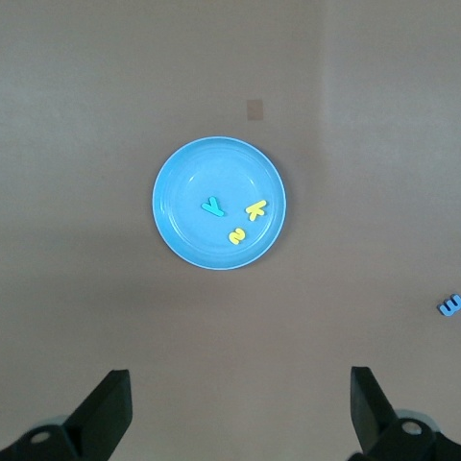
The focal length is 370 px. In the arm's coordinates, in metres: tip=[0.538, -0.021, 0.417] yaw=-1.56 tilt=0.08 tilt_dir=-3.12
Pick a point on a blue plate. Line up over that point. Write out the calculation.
Blue plate: pixel (219, 199)
Going straight down, the gripper lands at: (259, 229)
Error right in the image ≈ -0.060 m
Error up in the image ≈ 0.047 m
Image right, in the arm's axes = (cos(yaw), sin(yaw)) = (cos(-1.56), sin(-1.56)) = (0.011, -1.000)
Image up, in the arm's axes = (-sin(yaw), cos(yaw)) = (1.000, 0.011)
Move = error right × image right + error up × image up = -0.060 × (0.011, -1.000) + 0.047 × (1.000, 0.011) = (0.046, 0.061) m
New position = tip + move = (0.538, -0.021) + (0.046, 0.061) = (0.584, 0.040) m
Length of the move = √(0.046² + 0.061²) = 0.076 m
Lined up before moving (within 0.02 m)? 0.076 ≥ 0.02, so no
